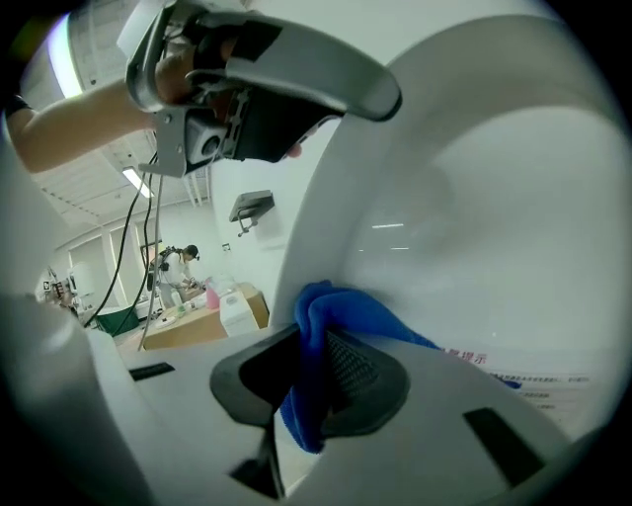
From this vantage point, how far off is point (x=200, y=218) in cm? Approximately 348.3 cm.
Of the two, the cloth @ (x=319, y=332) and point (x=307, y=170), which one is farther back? Point (x=307, y=170).
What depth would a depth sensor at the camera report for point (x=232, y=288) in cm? Approximately 106.4 cm.
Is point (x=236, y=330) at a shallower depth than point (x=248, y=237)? Yes.
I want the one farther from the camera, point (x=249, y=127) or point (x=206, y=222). Point (x=206, y=222).
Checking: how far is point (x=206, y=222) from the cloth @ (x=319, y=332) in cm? Approximately 468.7 cm.
